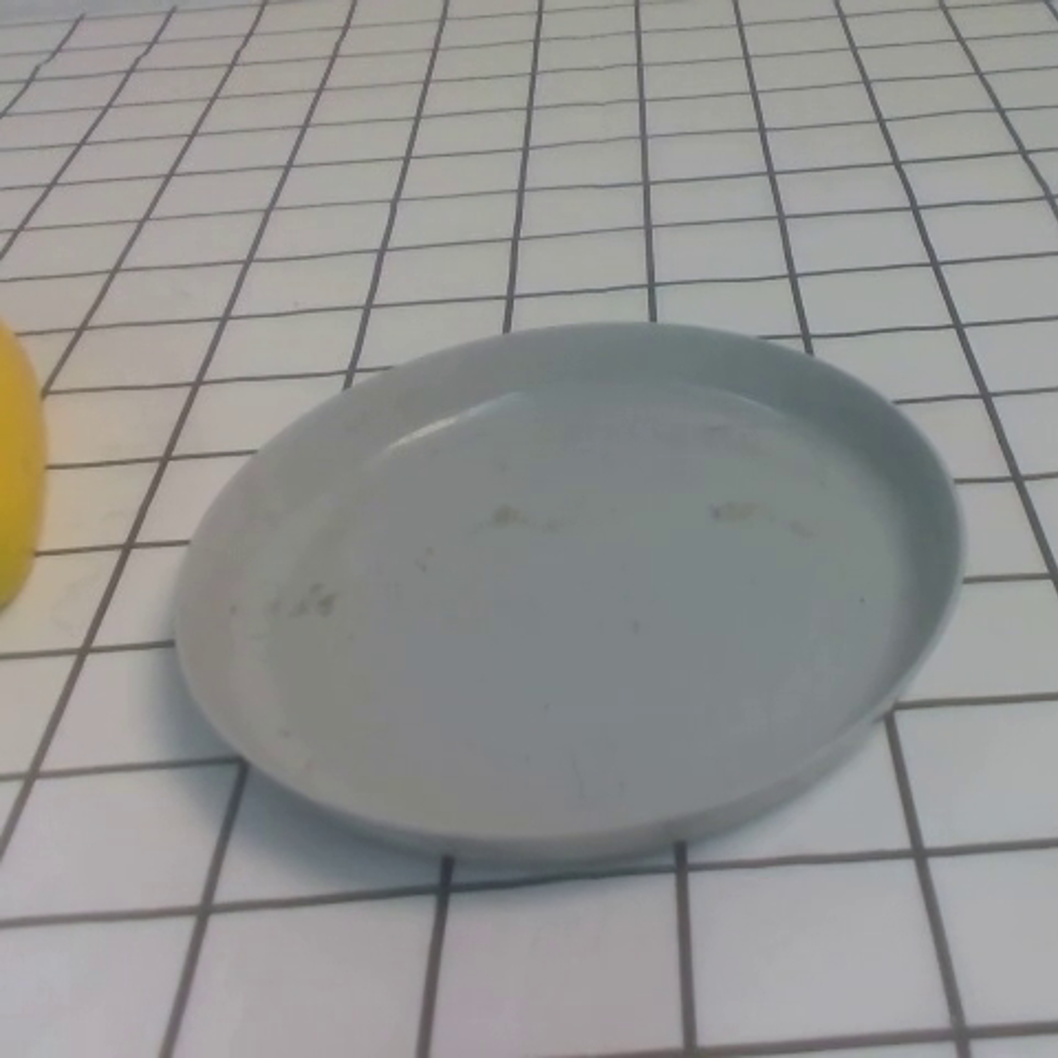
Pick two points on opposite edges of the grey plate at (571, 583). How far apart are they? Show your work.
Actual size: about 18.5 cm
Edge pixels: (175, 594), (955, 594)
Size in pixels = 955 - 175 = 780 px
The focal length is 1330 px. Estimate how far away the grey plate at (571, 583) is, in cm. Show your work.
Depth = focal length * actual size / size in pixels = 1330 * 18.5 / 780 = 31.5 cm
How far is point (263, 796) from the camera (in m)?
0.29
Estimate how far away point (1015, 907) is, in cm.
25.8
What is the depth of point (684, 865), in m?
0.27
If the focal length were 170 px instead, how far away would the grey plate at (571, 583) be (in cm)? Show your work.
Depth = focal length * actual size / size in pixels = 170 * 18.5 / 780 = 4.0 cm
